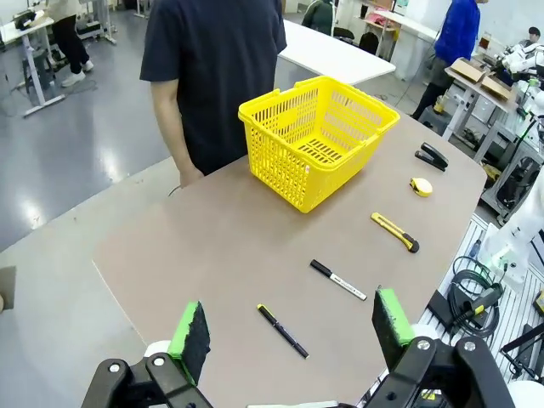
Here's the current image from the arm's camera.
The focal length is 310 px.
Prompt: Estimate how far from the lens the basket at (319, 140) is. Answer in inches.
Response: Approx. 35.8 in

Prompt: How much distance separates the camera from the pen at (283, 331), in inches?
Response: Approx. 20.6 in

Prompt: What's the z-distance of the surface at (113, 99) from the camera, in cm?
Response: Approx. 259.1 cm

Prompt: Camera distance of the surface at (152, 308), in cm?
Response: Approx. 52.3 cm

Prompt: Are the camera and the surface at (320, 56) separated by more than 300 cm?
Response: No

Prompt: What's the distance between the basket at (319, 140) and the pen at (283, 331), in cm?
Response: Approx. 58.7 cm

